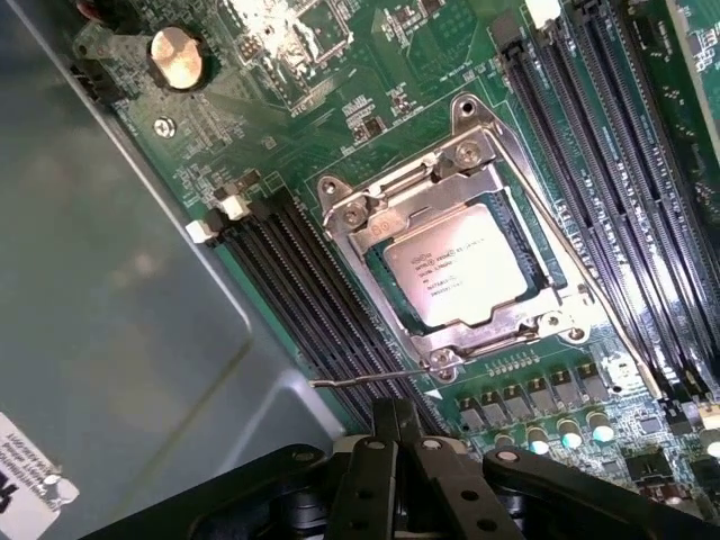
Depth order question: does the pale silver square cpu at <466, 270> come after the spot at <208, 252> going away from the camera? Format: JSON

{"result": false}

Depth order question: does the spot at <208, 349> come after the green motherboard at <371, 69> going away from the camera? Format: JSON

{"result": true}

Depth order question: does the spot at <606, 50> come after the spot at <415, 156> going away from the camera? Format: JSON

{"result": false}

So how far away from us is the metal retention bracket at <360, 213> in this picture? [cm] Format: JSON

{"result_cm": 16.3}

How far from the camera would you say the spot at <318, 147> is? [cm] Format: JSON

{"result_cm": 16.4}

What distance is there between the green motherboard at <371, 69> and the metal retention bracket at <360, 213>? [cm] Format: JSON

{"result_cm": 4.9}

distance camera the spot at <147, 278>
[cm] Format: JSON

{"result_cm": 16.4}

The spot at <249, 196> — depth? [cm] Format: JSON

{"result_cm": 18.0}

